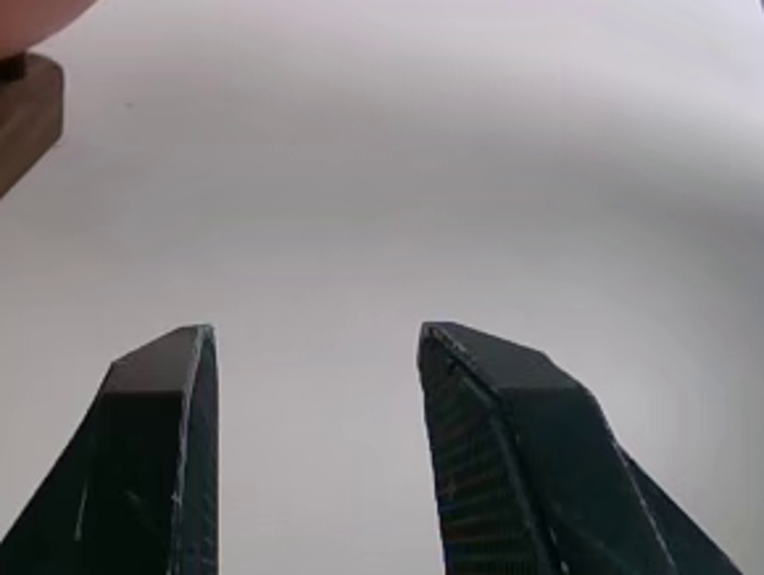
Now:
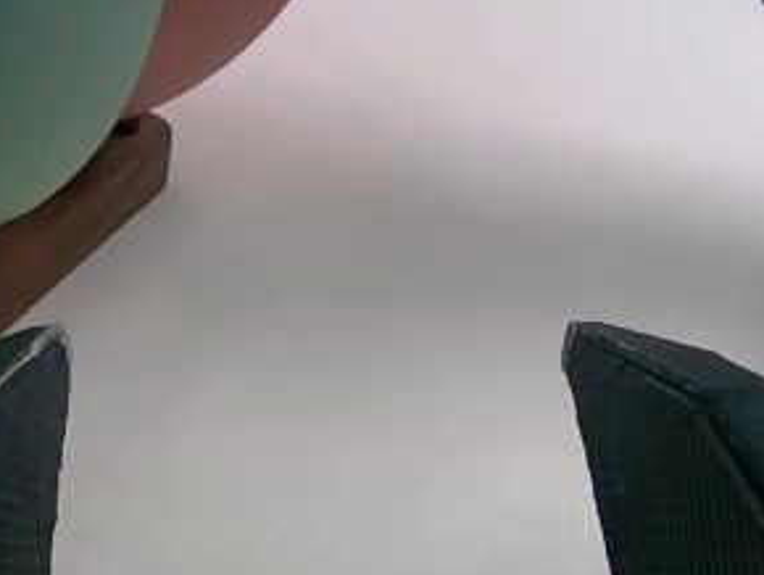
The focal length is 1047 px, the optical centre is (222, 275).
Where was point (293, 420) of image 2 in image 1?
[228, 377]
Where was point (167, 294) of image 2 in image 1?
[73, 249]
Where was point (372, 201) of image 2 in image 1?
[291, 132]
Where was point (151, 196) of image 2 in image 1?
[49, 141]
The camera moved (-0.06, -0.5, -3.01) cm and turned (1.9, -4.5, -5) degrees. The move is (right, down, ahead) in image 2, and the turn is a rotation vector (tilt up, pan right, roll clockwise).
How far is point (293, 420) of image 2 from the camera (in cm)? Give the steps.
Match in image 1: (228, 377)
Lens distortion: small
Corrected for the turn = (228, 377) rotated by (-1.9, 4.5, 5) degrees = (300, 416)
Parallax in x = 300 - 293 = 7 px, too small to triangulate
Depth ≈ 24.7 cm
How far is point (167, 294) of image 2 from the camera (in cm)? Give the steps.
Match in image 1: (73, 249)
Lens distortion: small
Corrected for the turn = (73, 249) rotated by (-1.9, 4.5, 5) degrees = (157, 275)
Parallax in y = 275 - 294 = -19 px
Pixels from centre = 275 - 275 = 0 px
Depth = (focal length · move down - pixels from centre · move ahead) / parallax = (1047 · (-0.5) - 0 · (-3.01)) / (-19) = (-523.5 - 0) / (-19) = -523.5 / (-19) = 27.6 cm
